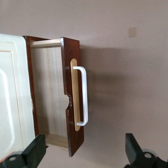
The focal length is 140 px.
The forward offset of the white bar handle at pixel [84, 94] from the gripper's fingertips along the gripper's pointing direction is 211 mm.
